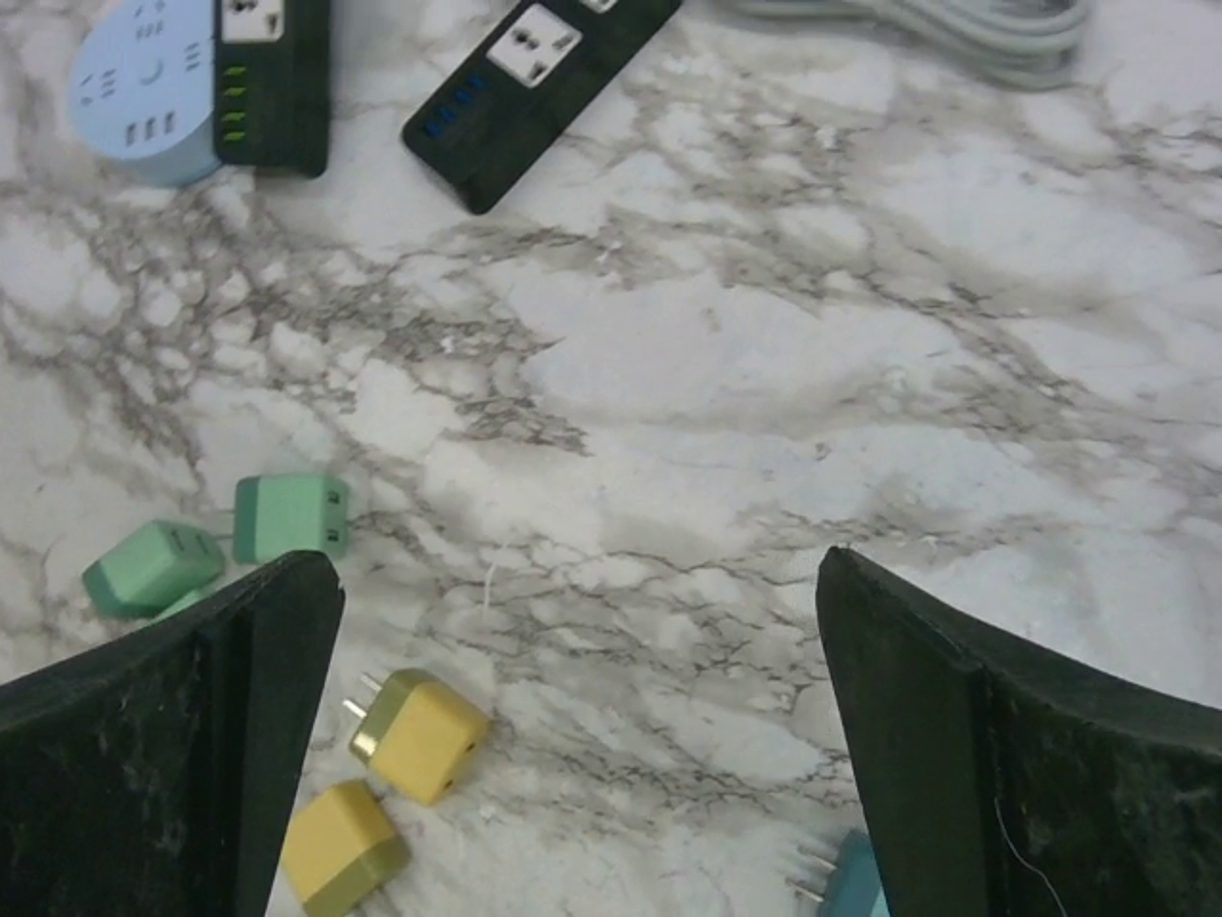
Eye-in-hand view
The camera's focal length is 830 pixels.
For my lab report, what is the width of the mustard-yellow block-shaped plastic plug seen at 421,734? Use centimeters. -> Roughly 5 cm
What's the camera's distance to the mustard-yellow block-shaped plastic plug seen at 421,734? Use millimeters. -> Roughly 344 mm
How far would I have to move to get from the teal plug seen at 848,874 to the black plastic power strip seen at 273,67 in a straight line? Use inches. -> Roughly 18 in
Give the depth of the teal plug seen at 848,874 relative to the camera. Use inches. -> Roughly 12 in
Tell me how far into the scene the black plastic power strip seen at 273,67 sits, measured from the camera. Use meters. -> Roughly 0.41 m
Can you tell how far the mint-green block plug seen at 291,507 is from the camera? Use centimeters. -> Roughly 38 cm
